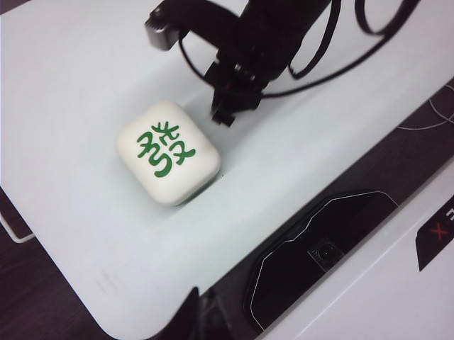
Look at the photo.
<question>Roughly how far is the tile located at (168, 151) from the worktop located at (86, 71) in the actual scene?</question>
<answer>about 7.5 in</answer>
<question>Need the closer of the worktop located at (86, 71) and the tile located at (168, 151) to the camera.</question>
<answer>the tile</answer>
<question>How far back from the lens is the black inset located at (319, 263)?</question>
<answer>about 35.8 in</answer>
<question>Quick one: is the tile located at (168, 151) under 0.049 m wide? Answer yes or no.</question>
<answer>no</answer>
